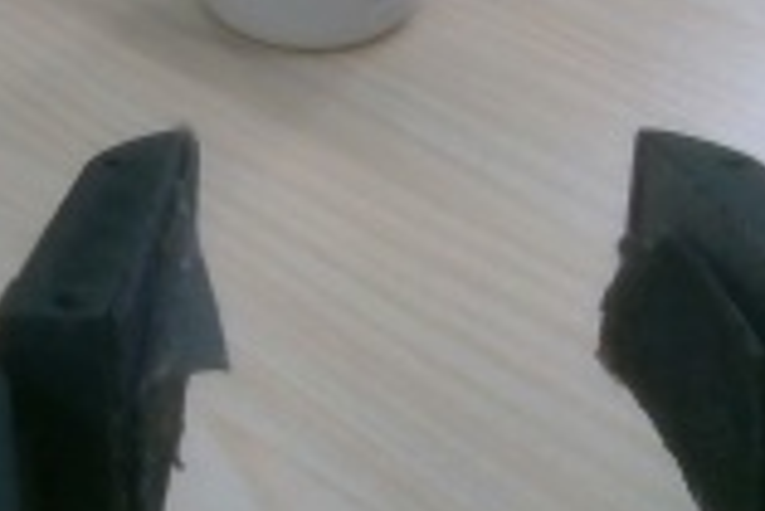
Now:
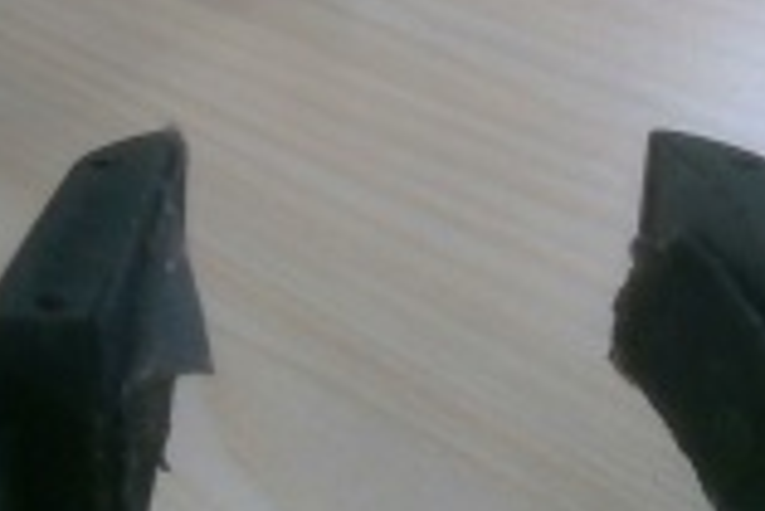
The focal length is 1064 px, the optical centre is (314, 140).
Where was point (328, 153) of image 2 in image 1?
[378, 275]
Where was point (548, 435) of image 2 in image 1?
out of view
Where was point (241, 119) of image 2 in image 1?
[297, 234]
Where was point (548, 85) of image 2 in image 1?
[585, 219]
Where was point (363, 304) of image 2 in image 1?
[405, 432]
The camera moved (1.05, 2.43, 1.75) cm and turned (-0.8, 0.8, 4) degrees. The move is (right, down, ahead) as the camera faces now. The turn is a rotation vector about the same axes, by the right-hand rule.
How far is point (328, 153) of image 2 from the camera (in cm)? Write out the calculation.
Same point in image 1: (378, 275)
Lens distortion: small
With the camera's turn undone = (378, 275) rotated by (0.8, -0.8, -4) degrees = (372, 256)
Parallax in y = 256 - 153 = 103 px
Pixels from centre = 256 - 140 = 116 px
Depth = (focal length × move down - pixels from centre × move ahead) / parallax = (1064 × 2.43 - 116 × 1.75) / 103 = (2585.52 - 203) / 103 = 2382.52 / 103 = 23.1 cm
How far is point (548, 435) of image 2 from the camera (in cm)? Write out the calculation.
Same point in image 1: out of view, so can't triangulate
Estimated depth ≈ 17.8 cm
